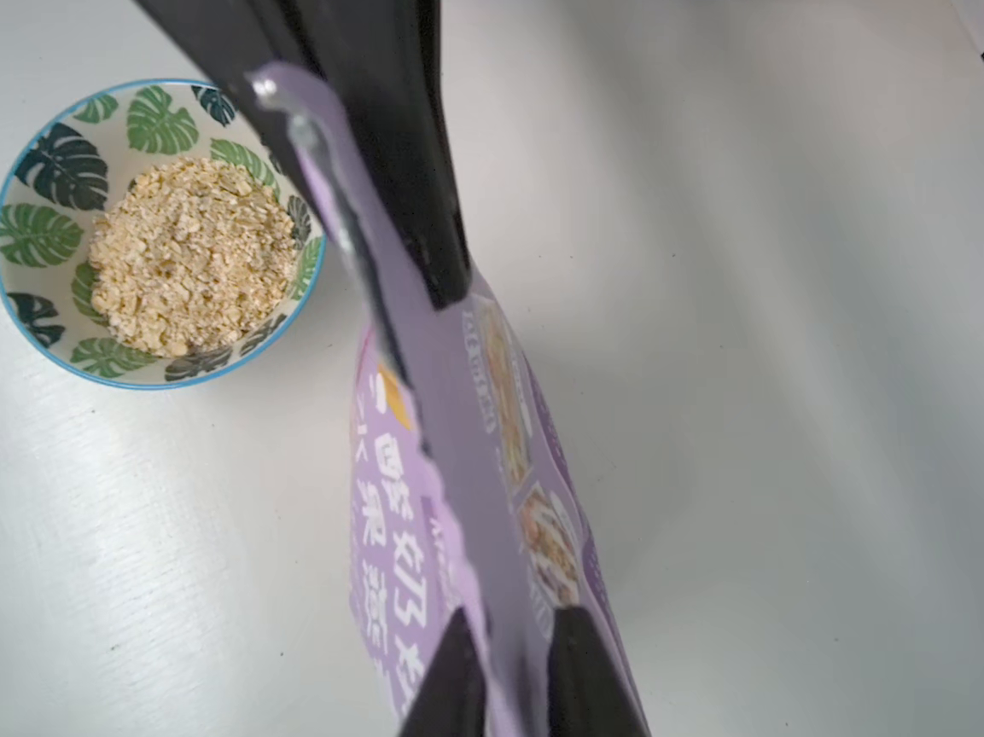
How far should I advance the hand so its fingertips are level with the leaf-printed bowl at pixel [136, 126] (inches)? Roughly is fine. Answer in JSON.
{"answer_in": 8}
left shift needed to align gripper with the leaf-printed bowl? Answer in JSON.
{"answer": true}
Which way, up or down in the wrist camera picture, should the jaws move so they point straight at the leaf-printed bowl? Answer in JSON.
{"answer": "up"}
